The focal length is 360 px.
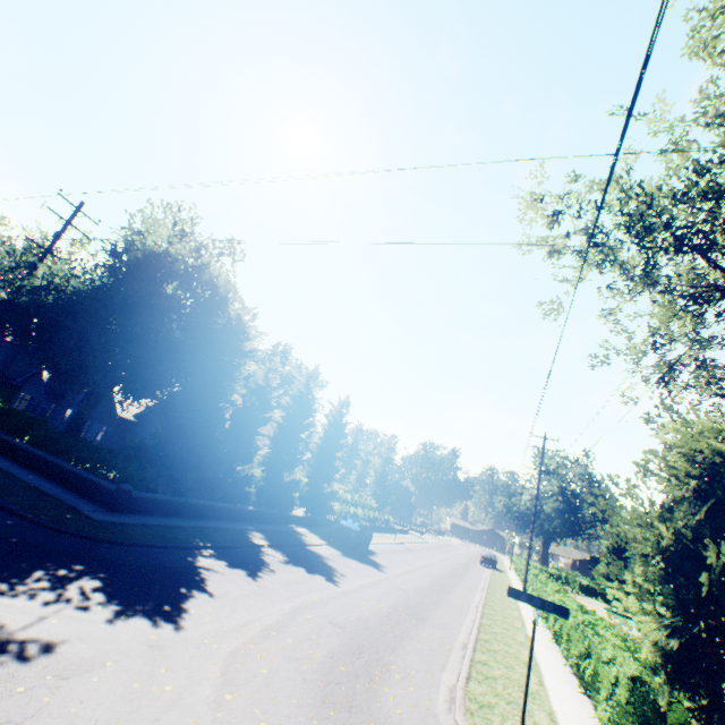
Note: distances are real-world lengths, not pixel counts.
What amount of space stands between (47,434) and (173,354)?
22.7 feet

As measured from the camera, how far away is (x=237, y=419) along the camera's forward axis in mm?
20203

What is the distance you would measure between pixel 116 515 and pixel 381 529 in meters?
35.2

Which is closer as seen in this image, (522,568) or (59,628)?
(59,628)

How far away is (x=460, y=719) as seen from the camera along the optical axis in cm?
664

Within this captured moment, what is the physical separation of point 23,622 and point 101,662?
1462 mm

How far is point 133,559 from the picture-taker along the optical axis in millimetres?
9383

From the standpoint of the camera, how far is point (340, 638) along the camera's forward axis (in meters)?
8.77

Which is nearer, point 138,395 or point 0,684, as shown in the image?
point 0,684

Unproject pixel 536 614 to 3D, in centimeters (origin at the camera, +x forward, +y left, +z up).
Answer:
(615, -295, -428)

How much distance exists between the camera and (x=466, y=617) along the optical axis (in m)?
15.0

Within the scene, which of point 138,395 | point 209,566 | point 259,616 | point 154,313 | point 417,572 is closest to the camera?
point 259,616

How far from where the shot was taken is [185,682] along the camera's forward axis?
17.5ft

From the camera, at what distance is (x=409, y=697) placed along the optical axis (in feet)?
23.1

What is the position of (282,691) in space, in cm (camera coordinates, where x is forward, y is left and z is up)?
(588, 130, -534)

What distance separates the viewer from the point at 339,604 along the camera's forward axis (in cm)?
1130

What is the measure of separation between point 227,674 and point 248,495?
15503 mm

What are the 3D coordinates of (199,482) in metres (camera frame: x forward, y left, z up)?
(16.94, 7.60, -5.58)

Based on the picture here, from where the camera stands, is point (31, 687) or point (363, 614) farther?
point (363, 614)

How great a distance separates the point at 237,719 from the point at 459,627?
11044 mm

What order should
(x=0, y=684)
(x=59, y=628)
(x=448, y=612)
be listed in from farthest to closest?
(x=448, y=612) → (x=59, y=628) → (x=0, y=684)

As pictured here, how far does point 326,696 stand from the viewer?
6.16 m

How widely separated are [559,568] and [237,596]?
90193 millimetres
